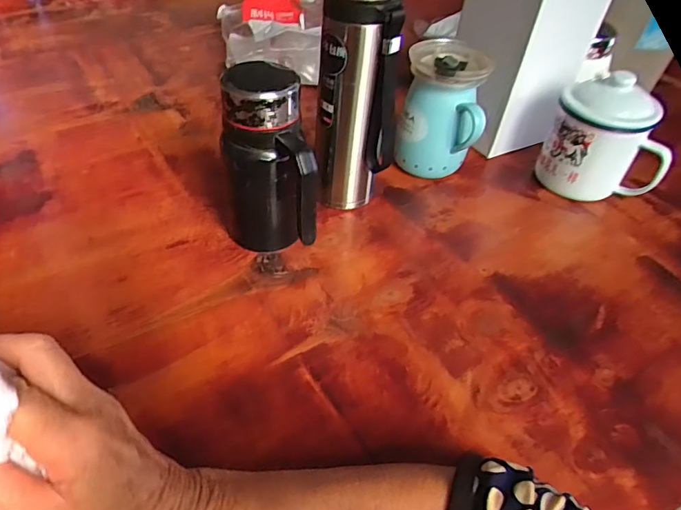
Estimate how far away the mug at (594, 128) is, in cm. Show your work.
Edges: (536, 159), (672, 159)
Physical size ≈ 14.6 cm
Size in pixels = 672 - 536 = 136 px
Focal length ≈ 500 px
Distance from the camera = focal length × physical size / size in pixels = 500 × 14.6 / 136 = 53.7 cm
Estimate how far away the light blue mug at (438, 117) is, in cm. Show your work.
Edges: (455, 39), (433, 178)
Physical size ≈ 15.6 cm
Size in pixels = √((455 - 433)² + (178 - 39)²) = 141 px
Distance from the camera = focal length × physical size / size in pixels = 500 × 15.6 / 141 = 55.3 cm
